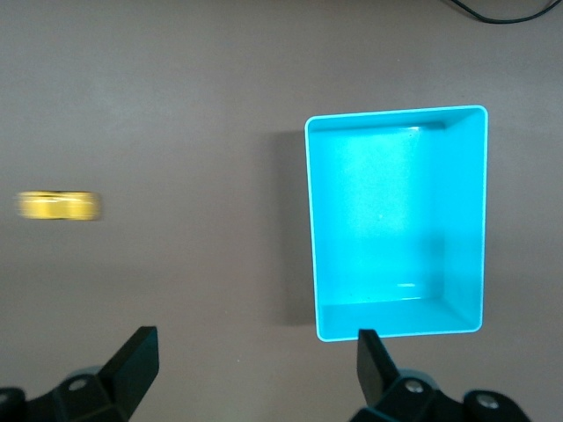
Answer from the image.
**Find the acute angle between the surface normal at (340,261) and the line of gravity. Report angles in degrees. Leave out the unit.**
0

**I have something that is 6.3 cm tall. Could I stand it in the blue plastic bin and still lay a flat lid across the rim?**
yes

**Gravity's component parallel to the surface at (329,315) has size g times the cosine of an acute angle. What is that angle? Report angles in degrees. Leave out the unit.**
3

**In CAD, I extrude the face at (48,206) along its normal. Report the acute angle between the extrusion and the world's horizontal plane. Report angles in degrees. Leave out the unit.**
89

